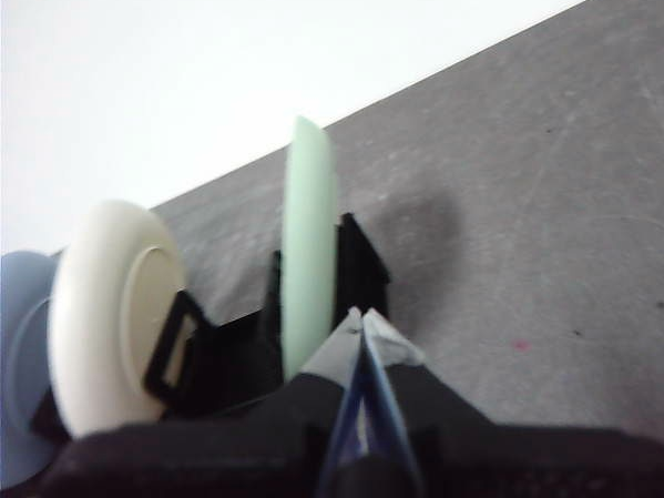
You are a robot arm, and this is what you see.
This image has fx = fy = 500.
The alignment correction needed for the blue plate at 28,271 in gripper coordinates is 281 millimetres to the left and 112 millimetres down.
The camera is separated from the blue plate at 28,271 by 422 millimetres.
